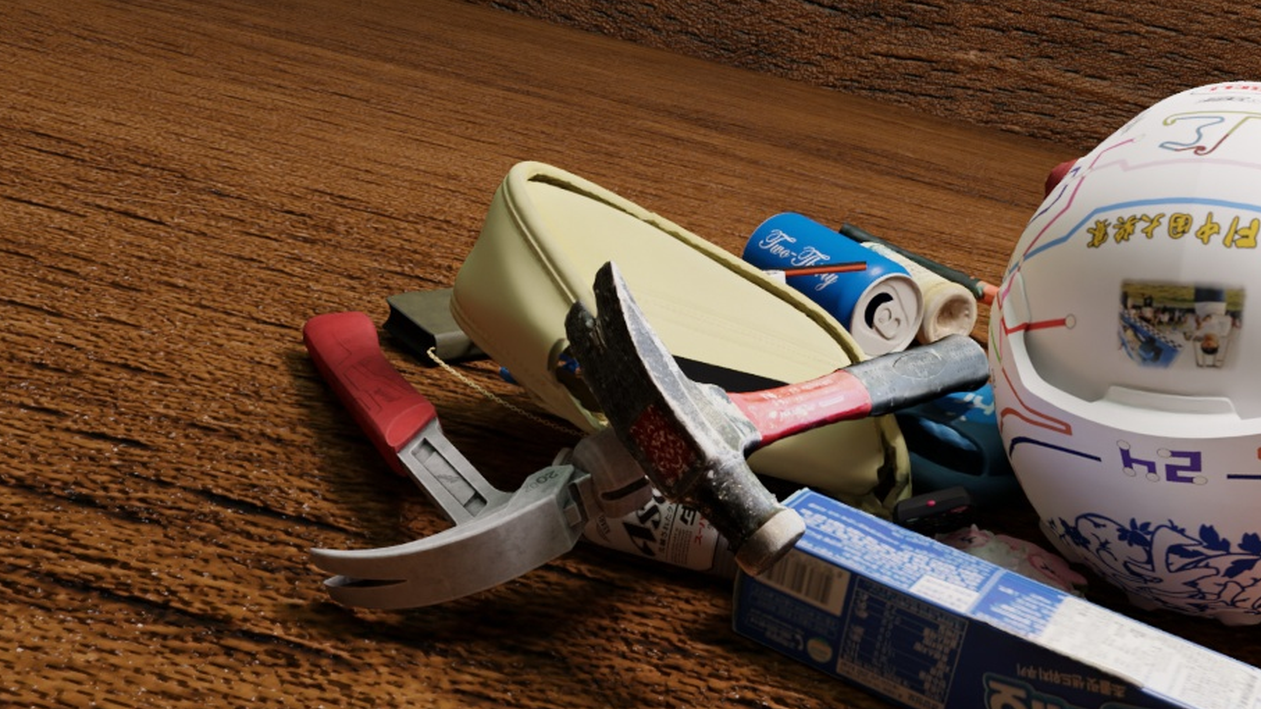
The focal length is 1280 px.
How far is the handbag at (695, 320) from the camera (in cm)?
66.4
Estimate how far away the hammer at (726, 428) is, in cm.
61.9
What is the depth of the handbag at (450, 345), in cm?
76.6
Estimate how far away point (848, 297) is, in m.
0.944
